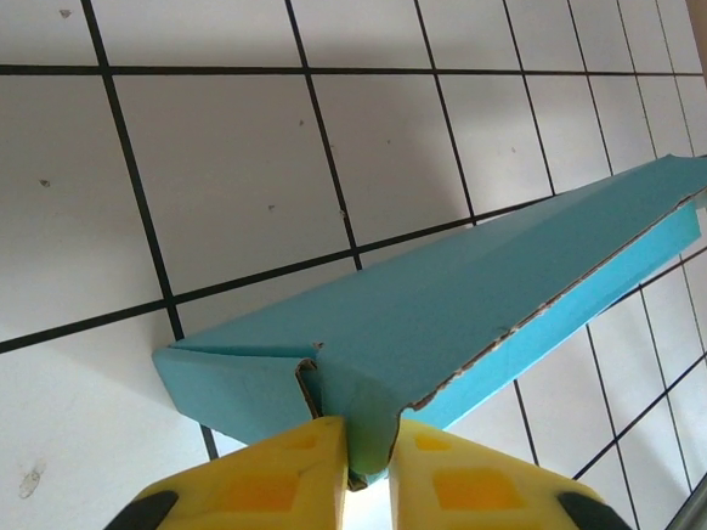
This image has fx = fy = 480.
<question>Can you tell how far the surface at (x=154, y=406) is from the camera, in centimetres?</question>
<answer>Somewhere near 19.4 cm.</answer>
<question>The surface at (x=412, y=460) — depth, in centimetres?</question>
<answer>Approximately 7.3 cm.</answer>
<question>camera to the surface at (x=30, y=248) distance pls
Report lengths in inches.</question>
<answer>I'd say 7.0 in.</answer>
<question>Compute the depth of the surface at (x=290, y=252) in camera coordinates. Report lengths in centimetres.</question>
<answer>Roughly 23.8 cm.</answer>
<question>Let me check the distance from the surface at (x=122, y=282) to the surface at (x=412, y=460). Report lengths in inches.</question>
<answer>6.3 in</answer>
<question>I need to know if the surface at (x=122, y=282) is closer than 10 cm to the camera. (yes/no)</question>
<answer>No.</answer>
